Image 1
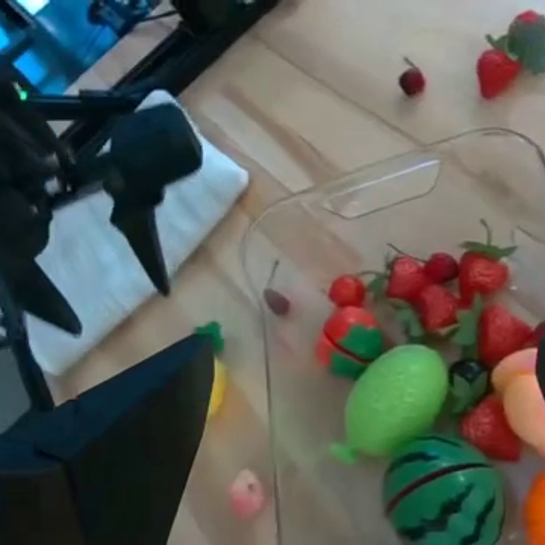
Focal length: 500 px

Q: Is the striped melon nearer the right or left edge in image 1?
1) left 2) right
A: 2
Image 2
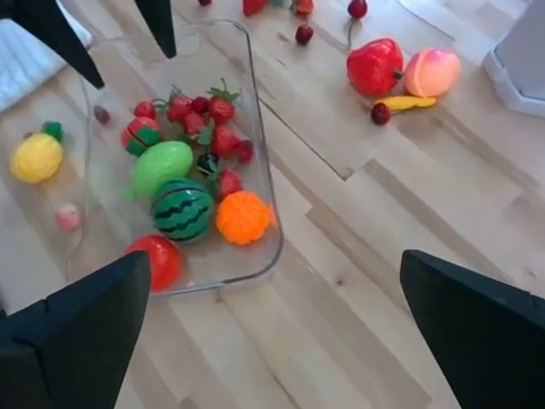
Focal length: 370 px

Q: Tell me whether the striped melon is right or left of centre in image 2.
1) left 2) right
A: 1
